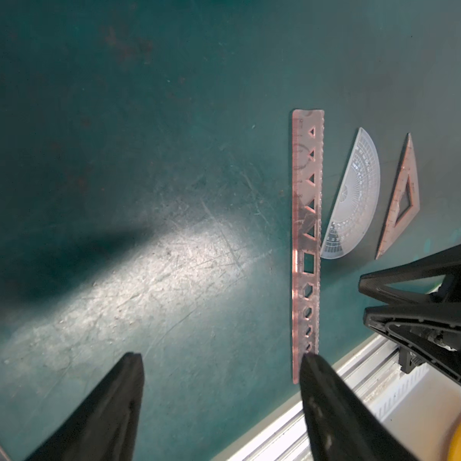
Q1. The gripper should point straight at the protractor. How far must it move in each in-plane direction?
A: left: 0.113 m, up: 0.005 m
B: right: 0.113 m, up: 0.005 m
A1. B

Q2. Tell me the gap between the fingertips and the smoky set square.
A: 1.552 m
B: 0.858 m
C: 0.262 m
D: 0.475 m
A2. C

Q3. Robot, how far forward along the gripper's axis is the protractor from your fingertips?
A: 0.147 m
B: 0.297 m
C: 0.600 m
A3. A

